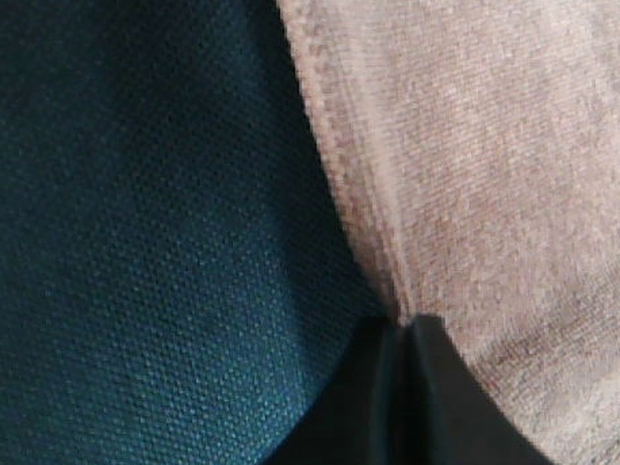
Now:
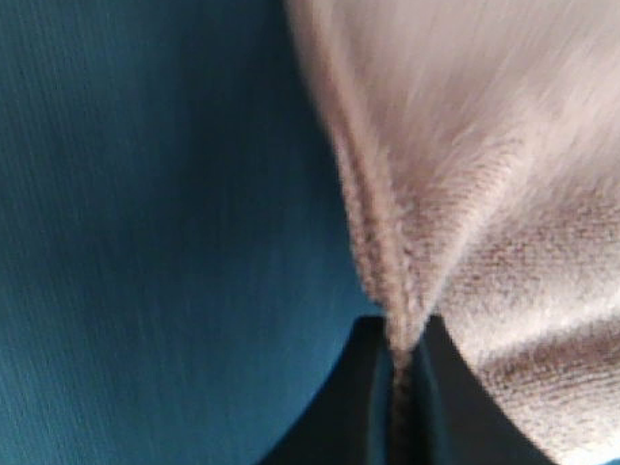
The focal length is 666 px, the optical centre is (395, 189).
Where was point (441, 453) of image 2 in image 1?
on the gripper
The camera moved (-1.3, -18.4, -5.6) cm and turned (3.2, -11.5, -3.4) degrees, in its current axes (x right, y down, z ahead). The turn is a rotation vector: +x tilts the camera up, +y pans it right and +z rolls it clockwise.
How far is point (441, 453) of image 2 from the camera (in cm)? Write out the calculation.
In image 1: it moves with the camera, so can't triangulate
Depth ≈ 7.6 cm
